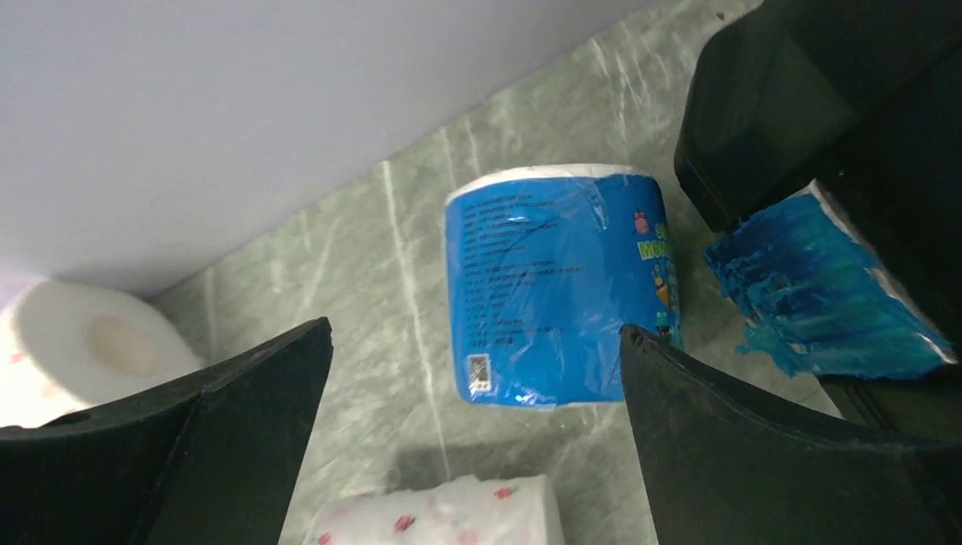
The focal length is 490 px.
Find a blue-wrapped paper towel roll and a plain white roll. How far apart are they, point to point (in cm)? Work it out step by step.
Blue-wrapped paper towel roll: pixel (556, 229), depth: about 20.5 cm
Plain white roll: pixel (91, 346), depth: about 27.7 cm
Offset across the image: about 26.2 cm
Depth offset = 27.7 - 20.5 = 7.2 cm
Distance = sqrt(offset across the image^2 + depth offset^2) = sqrt(26.2^2 + 7.2^2) = 27.2 cm
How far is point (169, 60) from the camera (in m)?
0.199
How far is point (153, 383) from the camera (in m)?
0.295
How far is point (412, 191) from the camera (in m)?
0.334
